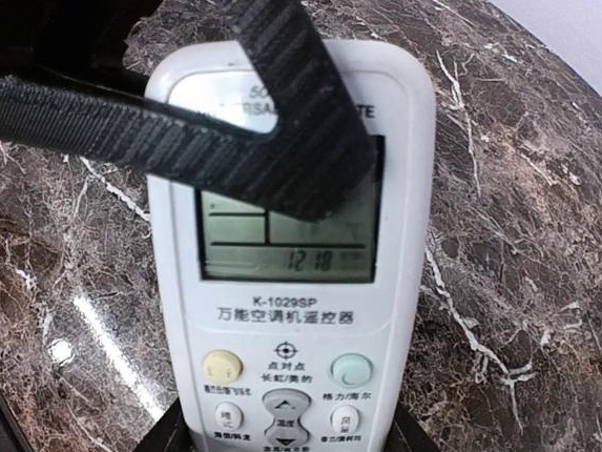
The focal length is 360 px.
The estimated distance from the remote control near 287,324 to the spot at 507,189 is 290 millimetres.
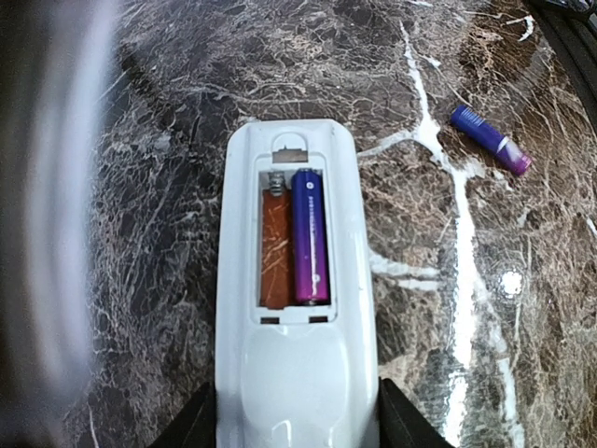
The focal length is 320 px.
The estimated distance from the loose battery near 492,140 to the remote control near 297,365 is 126 millimetres.
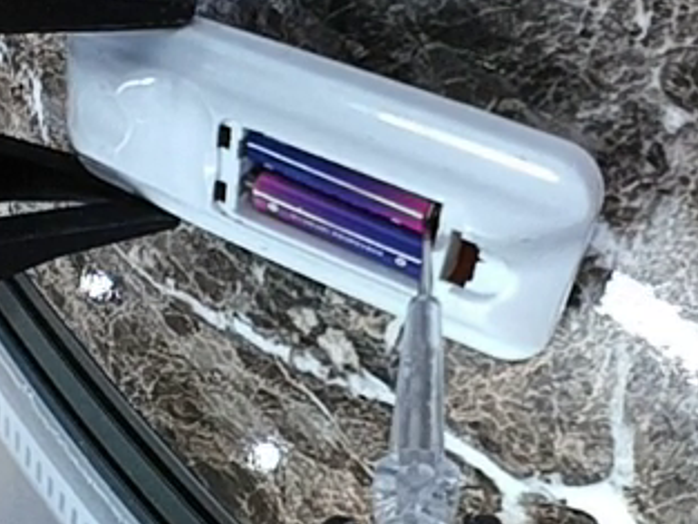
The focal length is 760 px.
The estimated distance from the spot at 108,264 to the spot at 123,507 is 116 millimetres.
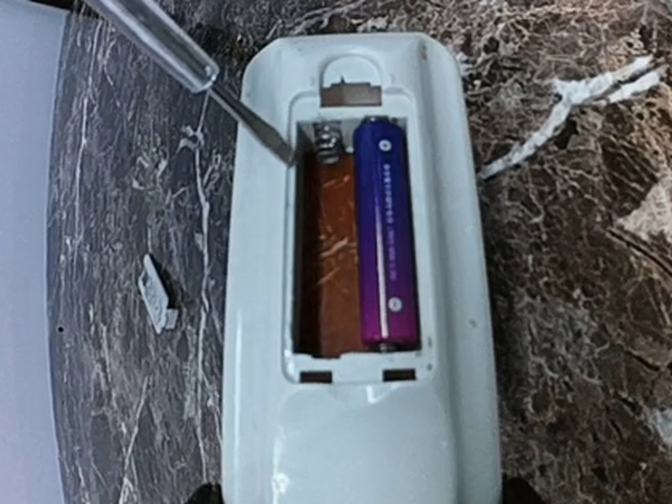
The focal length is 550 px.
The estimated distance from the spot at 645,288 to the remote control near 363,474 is 85 millimetres.
